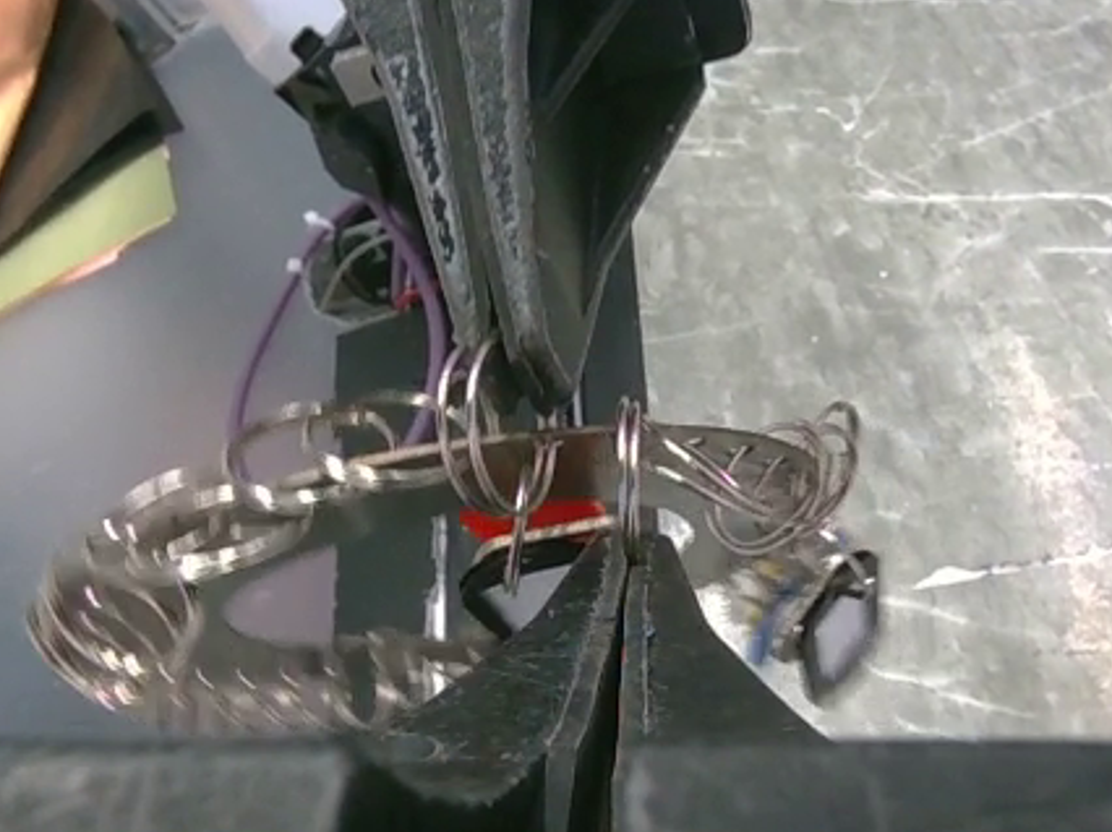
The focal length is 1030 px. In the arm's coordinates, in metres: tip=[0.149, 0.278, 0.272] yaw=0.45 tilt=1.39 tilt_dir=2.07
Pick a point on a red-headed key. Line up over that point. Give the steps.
Red-headed key: at (557, 515)
Spot straight below the gripper: (864, 821)
Gap right in the image ≈ -0.009 m
Gap up in the image ≈ 0.004 m
Image right, in the arm's axes = (cos(yaw), sin(yaw)) = (cos(0.45), sin(0.45)) = (0.900, 0.435)
Image up, in the arm's axes = (-sin(yaw), cos(yaw)) = (-0.435, 0.900)
Move = gap right * image right + gap up * image up = -0.009 * (0.900, 0.435) + 0.004 * (-0.435, 0.900) = (-0.010, 0.000) m
New position = tip + move = (0.149, 0.278) + (-0.010, 0.000) = (0.139, 0.278) m
Length of the move = sqrt((-0.010)^2 + 0.000^2) = 0.010 m
Already lined up (within 0.02 m)? 0.010 < 0.02, so yes
